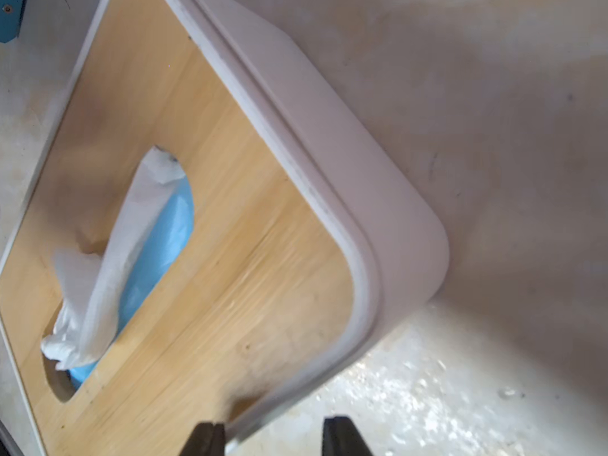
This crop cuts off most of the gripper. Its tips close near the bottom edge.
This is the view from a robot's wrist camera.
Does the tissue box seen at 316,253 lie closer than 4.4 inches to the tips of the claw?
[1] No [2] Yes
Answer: 2
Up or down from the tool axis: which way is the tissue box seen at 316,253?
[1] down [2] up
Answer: 2
